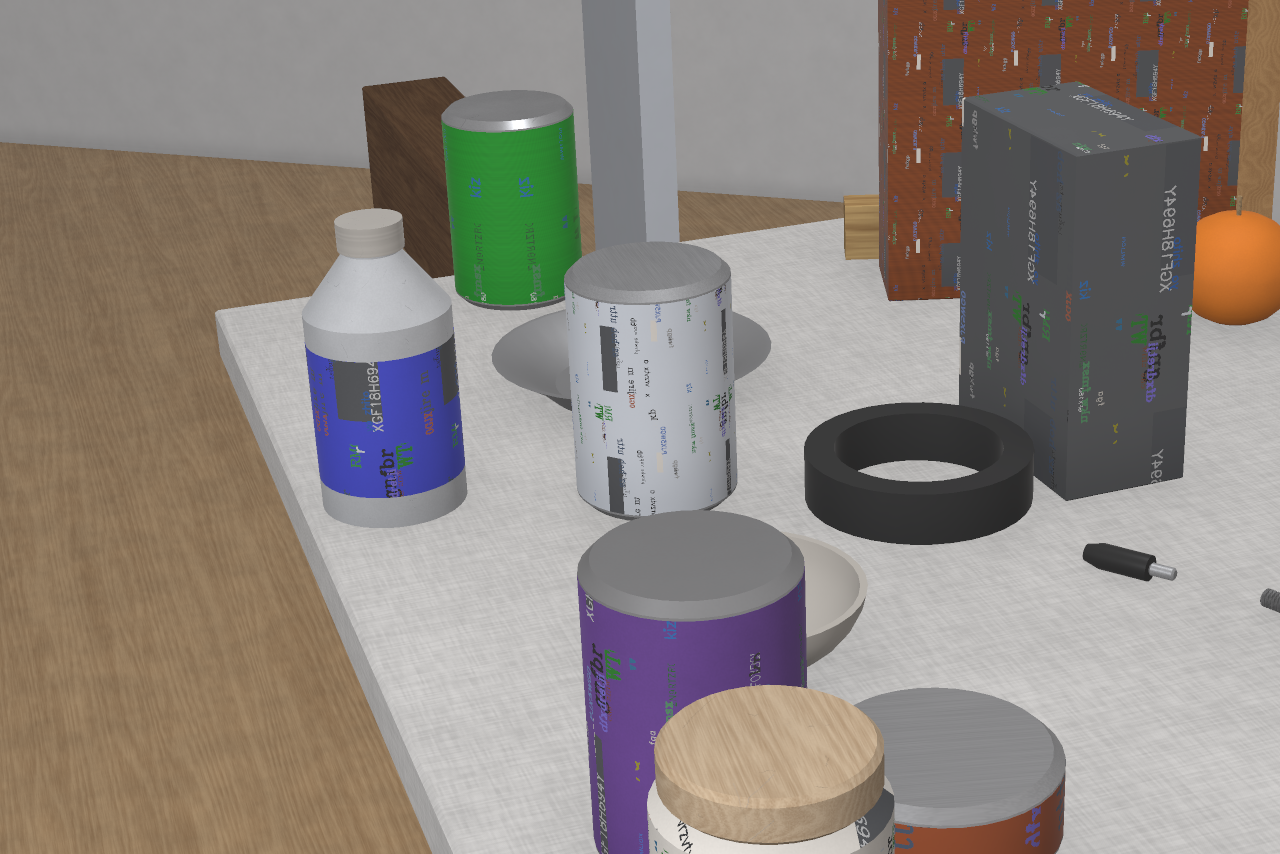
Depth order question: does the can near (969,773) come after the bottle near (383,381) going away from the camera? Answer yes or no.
No.
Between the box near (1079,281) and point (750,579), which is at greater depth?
The box near (1079,281).
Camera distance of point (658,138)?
Roughly 3646 mm.
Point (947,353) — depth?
Roughly 1174 mm.
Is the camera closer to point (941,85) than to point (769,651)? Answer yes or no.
No.
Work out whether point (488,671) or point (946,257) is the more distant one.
Point (946,257).
